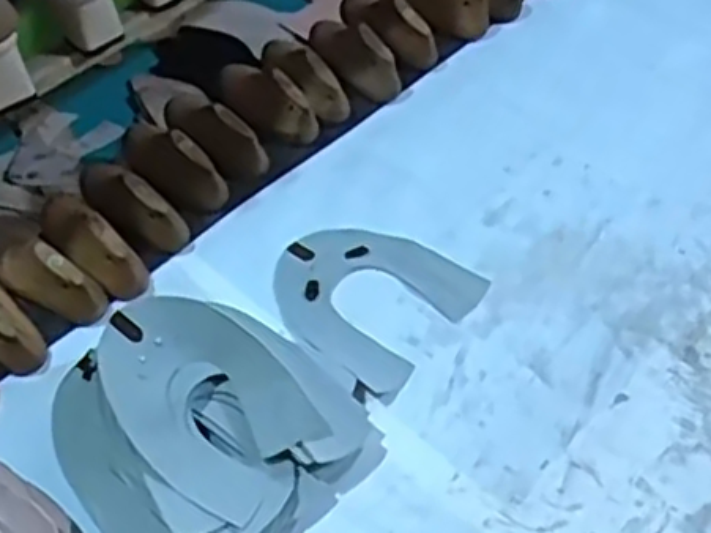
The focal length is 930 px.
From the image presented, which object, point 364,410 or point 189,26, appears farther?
point 189,26

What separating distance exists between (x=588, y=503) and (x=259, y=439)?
24.0cm

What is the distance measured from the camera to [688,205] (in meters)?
0.845

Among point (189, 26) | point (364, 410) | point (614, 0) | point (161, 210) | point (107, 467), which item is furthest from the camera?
point (189, 26)

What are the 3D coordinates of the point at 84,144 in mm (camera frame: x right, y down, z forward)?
(-330, -149, 1123)

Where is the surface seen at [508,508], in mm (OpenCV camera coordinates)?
(109, 173, 672)

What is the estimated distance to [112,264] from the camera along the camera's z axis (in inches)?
30.61

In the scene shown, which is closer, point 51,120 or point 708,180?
point 708,180

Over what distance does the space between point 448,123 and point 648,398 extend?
0.335 m

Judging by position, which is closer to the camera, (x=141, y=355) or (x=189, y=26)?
(x=141, y=355)

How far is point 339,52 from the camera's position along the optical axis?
941 millimetres

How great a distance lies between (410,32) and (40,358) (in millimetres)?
484

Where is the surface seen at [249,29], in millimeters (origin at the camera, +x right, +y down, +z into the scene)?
(-139, -312, 1222)

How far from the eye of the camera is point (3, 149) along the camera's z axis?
1.123 m

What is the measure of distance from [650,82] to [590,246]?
26.1cm

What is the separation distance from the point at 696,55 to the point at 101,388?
0.717m

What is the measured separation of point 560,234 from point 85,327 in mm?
419

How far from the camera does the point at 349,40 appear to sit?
0.936 meters

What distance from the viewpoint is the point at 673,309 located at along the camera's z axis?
780 millimetres

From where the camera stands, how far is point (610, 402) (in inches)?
28.64

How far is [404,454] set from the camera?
0.707m

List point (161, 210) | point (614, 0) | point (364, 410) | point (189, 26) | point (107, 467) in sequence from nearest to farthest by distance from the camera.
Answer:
point (107, 467) → point (364, 410) → point (161, 210) → point (614, 0) → point (189, 26)

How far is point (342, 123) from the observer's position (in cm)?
92.4
